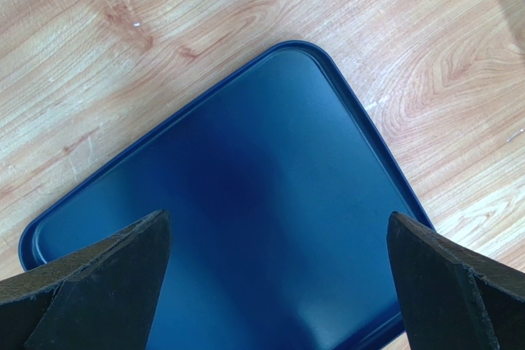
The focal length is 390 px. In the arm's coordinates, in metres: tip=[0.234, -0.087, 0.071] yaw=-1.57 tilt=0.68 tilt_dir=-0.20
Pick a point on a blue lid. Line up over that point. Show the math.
Blue lid: pixel (269, 180)
Going straight down, the gripper lands at: (260, 184)
Gap right in the picture: about 0.005 m
Gap up in the picture: about 0.002 m
Picture right, in the arm's axes = (cos(yaw), sin(yaw)) = (cos(-1.57), sin(-1.57)) = (0.001, -1.000)
Picture up, in the arm's axes = (-sin(yaw), cos(yaw)) = (1.000, 0.001)
Move = gap right * picture right + gap up * picture up = 0.005 * (0.001, -1.000) + 0.002 * (1.000, 0.001) = (0.002, -0.005) m
Target = tip + move = (0.234, -0.087) + (0.002, -0.005) = (0.236, -0.092) m
Distance to move = sqrt(0.002^2 + (-0.005)^2) = 0.005 m
Already lined up (within 0.02 m)? 0.005 < 0.02, so yes
